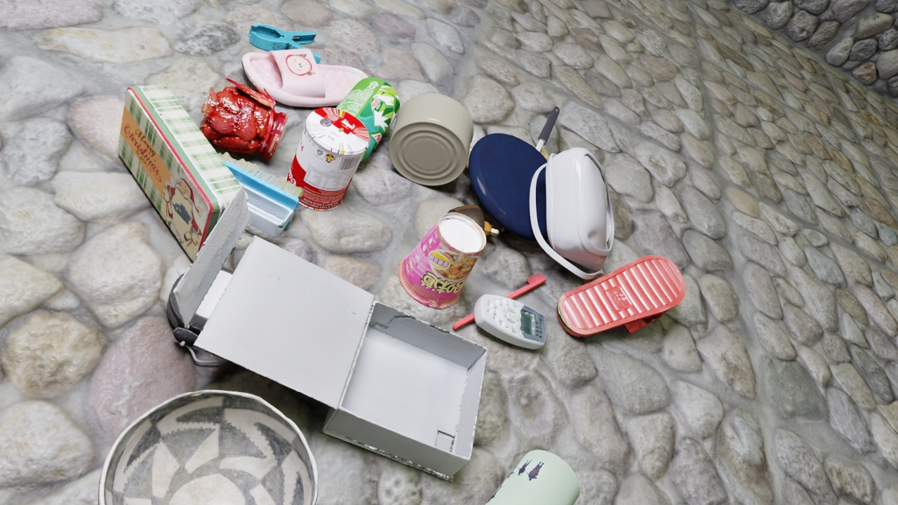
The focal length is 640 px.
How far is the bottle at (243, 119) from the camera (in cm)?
89.1
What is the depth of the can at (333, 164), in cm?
89.2
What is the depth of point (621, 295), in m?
0.995
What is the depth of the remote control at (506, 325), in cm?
90.2
